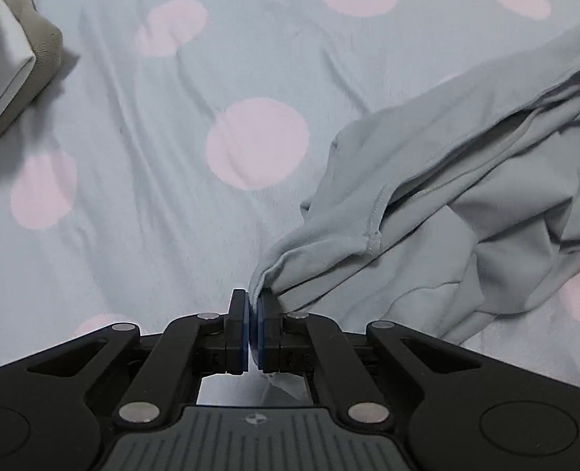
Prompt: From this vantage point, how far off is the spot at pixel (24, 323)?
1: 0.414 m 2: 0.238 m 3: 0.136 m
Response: 2

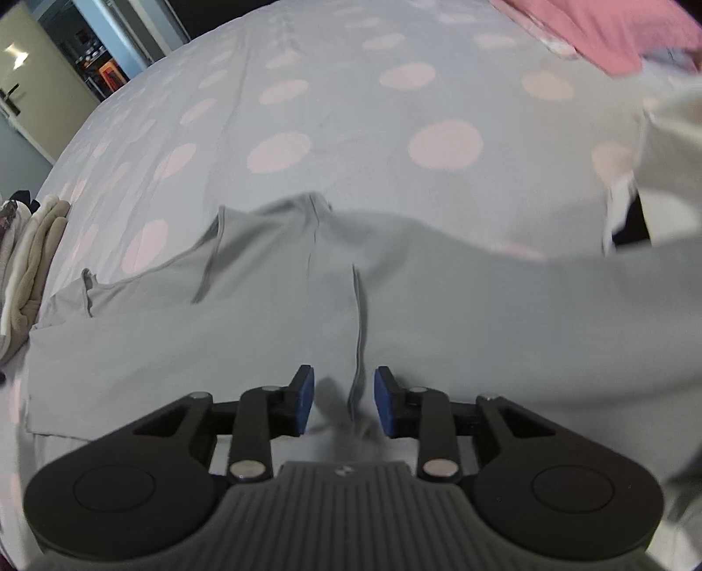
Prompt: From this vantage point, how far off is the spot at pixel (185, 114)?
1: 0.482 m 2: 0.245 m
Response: 1

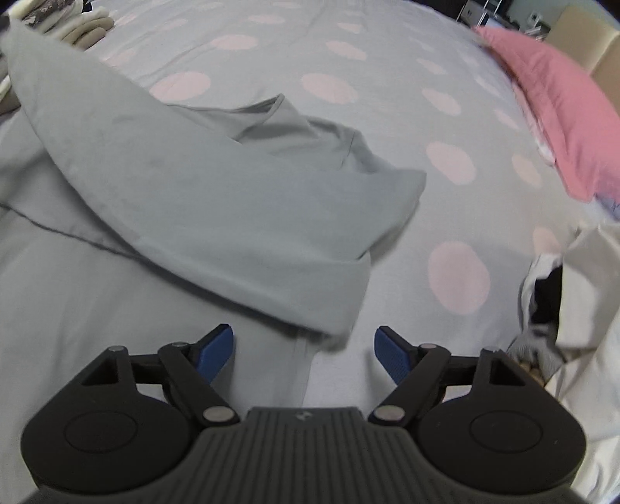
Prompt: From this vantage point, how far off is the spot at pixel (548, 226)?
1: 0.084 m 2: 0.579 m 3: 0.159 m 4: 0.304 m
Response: 4

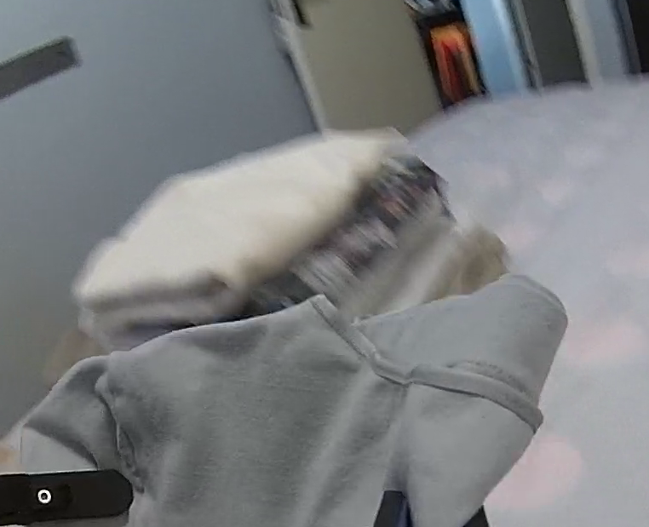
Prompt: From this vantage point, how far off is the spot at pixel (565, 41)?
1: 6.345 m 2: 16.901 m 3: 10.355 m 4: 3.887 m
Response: 4

